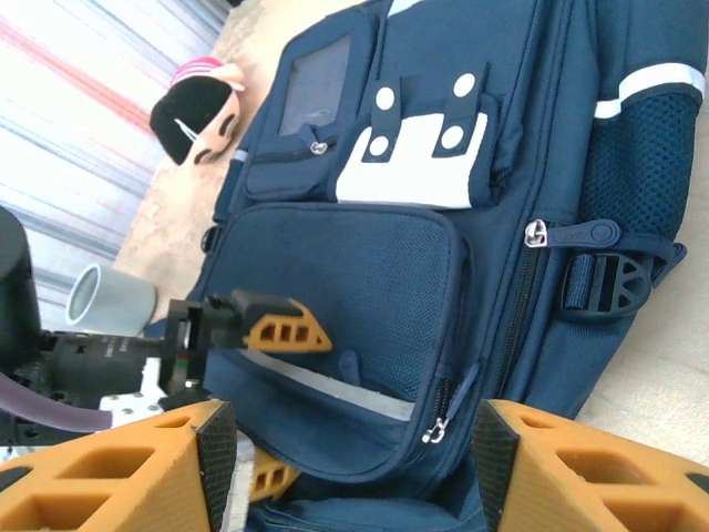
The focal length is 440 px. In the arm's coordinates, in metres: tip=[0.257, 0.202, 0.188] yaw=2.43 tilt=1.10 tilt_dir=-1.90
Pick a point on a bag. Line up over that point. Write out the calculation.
Bag: pixel (459, 176)
Where the gripper would land: (516, 458)
Error right in the picture ≈ -0.006 m
Error up in the picture ≈ 0.142 m
Picture right, in the arm's axes = (cos(yaw), sin(yaw)) = (cos(2.43), sin(2.43)) = (-0.757, 0.653)
Picture up, in the arm's axes = (-sin(yaw), cos(yaw)) = (-0.653, -0.757)
Move = error right · picture right + error up · picture up = -0.006 · (-0.757, 0.653) + 0.142 · (-0.653, -0.757) = (-0.088, -0.111) m
New position = tip + move = (0.257, 0.202) + (-0.088, -0.111) = (0.169, 0.091) m
Distance to move = √((-0.088)² + (-0.111)²) = 0.142 m
Lined up before moving (within 0.02 m)? 0.142 ≥ 0.02, so no
